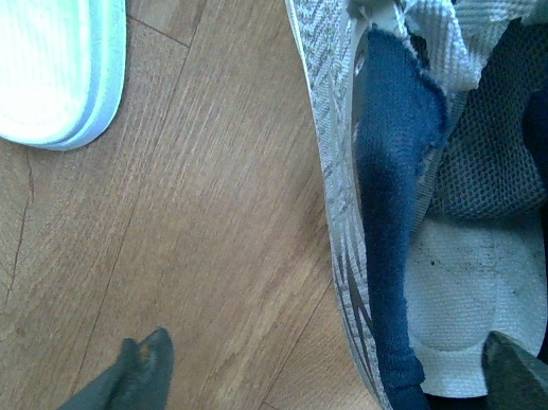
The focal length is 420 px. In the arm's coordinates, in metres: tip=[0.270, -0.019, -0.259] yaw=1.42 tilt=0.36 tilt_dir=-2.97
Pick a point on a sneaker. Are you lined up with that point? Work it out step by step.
Sneaker: at (501, 257)
Where the gripper would land: (327, 260)
Offset right in the image: about 0.055 m
Offset up in the image: about 0.015 m
Image right, in the arm's axes = (cos(yaw), sin(yaw)) = (cos(1.42), sin(1.42)) = (0.150, 0.989)
Image up, in the arm's axes = (-sin(yaw), cos(yaw)) = (-0.989, 0.150)
Move = offset right * image right + offset up * image up = 0.055 * (0.150, 0.989) + 0.015 * (-0.989, 0.150) = (-0.007, 0.057) m
Goal = tip + move = (0.270, -0.019) + (-0.007, 0.057) = (0.263, 0.038) m
Length of the move = sqrt((-0.007)^2 + 0.057^2) = 0.057 m
Lined up (within 0.02 m)? 0.057 >= 0.02, so no
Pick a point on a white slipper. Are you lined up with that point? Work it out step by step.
White slipper: at (37, 59)
Where the gripper would land: (327, 260)
Offset right in the image: about -0.129 m
Offset up in the image: about 0.086 m
Image right, in the arm's axes = (cos(yaw), sin(yaw)) = (cos(1.42), sin(1.42)) = (0.150, 0.989)
Image up, in the arm's axes = (-sin(yaw), cos(yaw)) = (-0.989, 0.150)
Move = offset right * image right + offset up * image up = -0.129 * (0.150, 0.989) + 0.086 * (-0.989, 0.150) = (-0.104, -0.115) m
Goal = tip + move = (0.270, -0.019) + (-0.104, -0.115) = (0.166, -0.134) m
Length of the move = sqrt((-0.104)^2 + (-0.115)^2) = 0.155 m
Lined up (within 0.02 m)? 0.155 >= 0.02, so no
